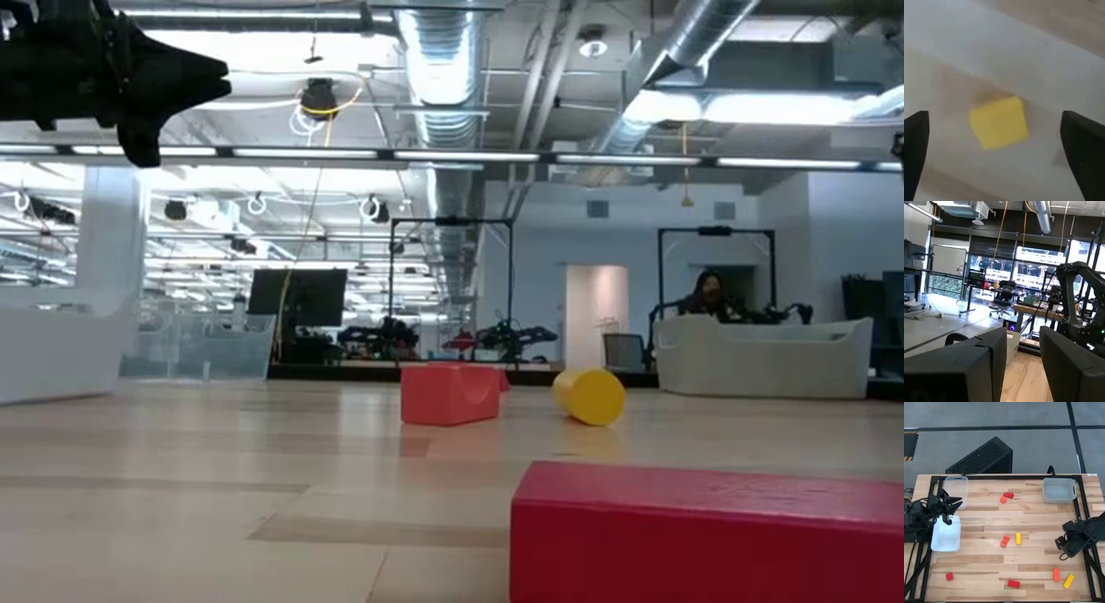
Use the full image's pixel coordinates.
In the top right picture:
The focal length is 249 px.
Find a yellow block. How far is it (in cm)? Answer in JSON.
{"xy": [998, 123], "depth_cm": 15.8}
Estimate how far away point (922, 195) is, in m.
0.17
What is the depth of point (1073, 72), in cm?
16.0
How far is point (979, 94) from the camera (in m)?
0.16
